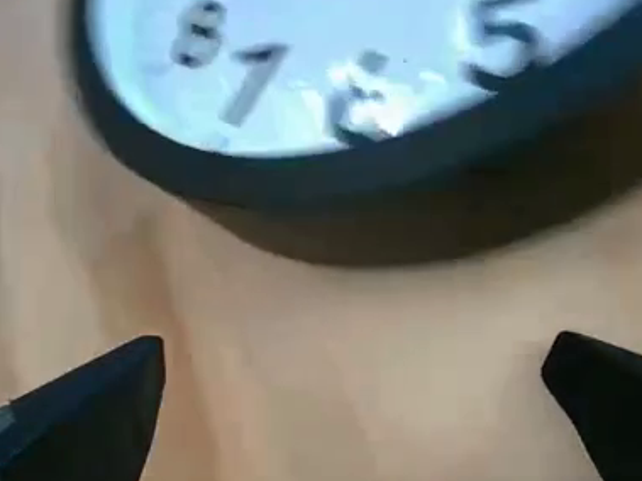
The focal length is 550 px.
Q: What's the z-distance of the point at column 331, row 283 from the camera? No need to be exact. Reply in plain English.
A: About 5 inches from the camera.
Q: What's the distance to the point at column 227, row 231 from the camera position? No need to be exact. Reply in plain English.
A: That's 6 inches.
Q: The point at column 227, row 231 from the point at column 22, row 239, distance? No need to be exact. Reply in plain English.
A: Around 4 inches, point to point.
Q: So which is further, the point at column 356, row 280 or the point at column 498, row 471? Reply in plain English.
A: It would be the point at column 356, row 280.
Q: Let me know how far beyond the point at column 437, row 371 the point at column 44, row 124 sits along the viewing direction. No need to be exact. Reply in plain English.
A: Approximately 4 inches.
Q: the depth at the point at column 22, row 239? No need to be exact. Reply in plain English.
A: Roughly 8 inches.
